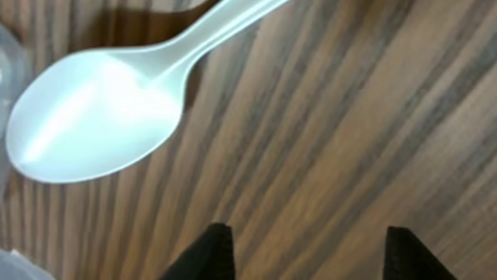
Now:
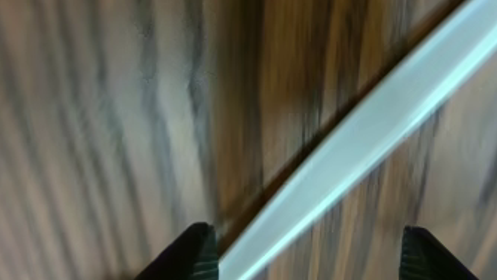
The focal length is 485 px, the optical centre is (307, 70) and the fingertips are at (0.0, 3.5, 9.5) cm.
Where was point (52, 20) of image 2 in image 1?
out of view
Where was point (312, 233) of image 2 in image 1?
[284, 10]
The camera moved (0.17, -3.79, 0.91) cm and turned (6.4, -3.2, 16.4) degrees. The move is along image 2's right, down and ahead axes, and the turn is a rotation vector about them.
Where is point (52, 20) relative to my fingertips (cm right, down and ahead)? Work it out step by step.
Match in image 1: out of view, so can't triangulate
Estimated depth ≈ 7.6 cm
Right of the camera = (x − centre x) × depth / focal length = (52 − 307) × 7.6 / 485 = -4.0 cm
Down from the camera = (y − centre y) × depth / focal length = (20 − 70) × 7.6 / 485 = -0.8 cm
From the fingertips = (right, down, depth) − fingertips = (-4.0, -0.8, 7.6) − (0.0, 3.5, 9.5) = (-4.0, -4.3, -1.9) cm
Is that point where the fingertips would close? no
